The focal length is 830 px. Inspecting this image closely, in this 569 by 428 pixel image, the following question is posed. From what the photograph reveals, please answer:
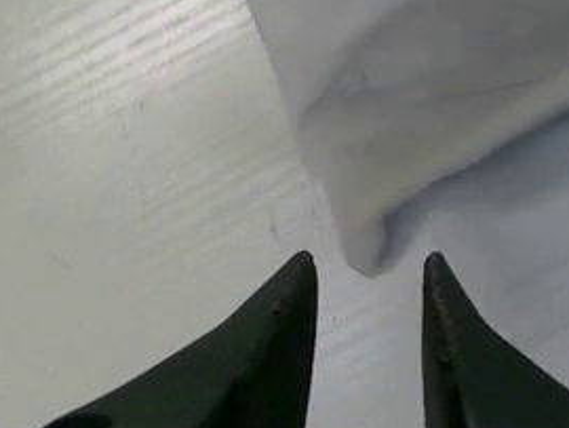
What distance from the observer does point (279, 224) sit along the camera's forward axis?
0.867 ft

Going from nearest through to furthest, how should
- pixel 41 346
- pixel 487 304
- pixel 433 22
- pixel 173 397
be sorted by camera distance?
pixel 173 397 < pixel 433 22 < pixel 487 304 < pixel 41 346

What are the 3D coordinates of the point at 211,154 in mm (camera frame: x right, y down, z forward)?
(-22, -18, 258)

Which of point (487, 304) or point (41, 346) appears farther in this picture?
point (41, 346)

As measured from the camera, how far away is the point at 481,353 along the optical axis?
0.096m

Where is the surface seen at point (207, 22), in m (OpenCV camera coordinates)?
(-0.022, -0.056, 0.244)

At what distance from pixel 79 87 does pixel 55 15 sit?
0.022m

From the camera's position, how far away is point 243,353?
9.9 cm

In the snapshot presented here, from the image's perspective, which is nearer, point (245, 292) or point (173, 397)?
point (173, 397)

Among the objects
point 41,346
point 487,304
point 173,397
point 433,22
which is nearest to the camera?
point 173,397

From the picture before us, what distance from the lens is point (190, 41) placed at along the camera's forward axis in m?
0.246

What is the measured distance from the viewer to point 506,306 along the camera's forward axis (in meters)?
0.266

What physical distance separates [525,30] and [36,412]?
20.6cm

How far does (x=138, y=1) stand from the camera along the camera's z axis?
0.799 ft

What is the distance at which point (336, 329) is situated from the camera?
276mm

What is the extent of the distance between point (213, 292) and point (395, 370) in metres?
0.066

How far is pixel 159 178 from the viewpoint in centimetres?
26.3

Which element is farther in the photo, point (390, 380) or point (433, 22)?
point (390, 380)

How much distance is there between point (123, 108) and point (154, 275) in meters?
0.055

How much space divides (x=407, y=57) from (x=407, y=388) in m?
0.113

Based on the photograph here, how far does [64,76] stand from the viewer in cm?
25.4

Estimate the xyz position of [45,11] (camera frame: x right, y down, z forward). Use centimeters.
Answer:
(-6.8, -5.9, 24.8)

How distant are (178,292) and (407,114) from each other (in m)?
0.094
